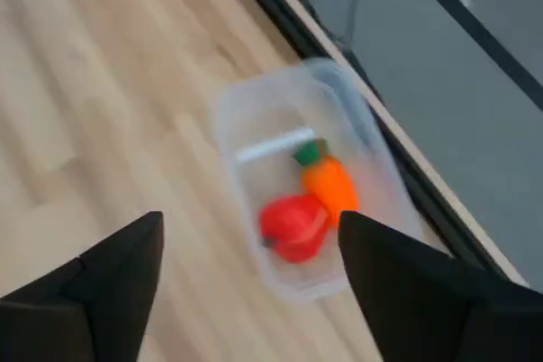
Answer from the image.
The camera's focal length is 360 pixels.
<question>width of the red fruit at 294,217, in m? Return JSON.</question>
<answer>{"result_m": 0.057}</answer>
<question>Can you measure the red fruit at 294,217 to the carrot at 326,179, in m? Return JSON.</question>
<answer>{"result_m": 0.048}</answer>
